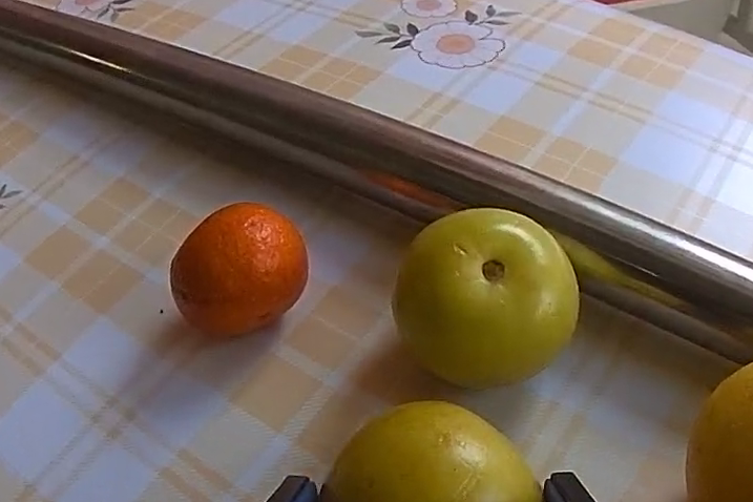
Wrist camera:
<question>Going by the photo, to move the green apple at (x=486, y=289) to where the long metal tube is, would you go right or left?</question>
<answer>Right</answer>
<question>The green apple is the target. Which way does the small orange at (x=242, y=270) have to move in the image to reach it, right or left?</question>
<answer>Right</answer>
<question>width of the small orange at (x=242, y=270) less than 7 cm?</question>
<answer>Yes</answer>
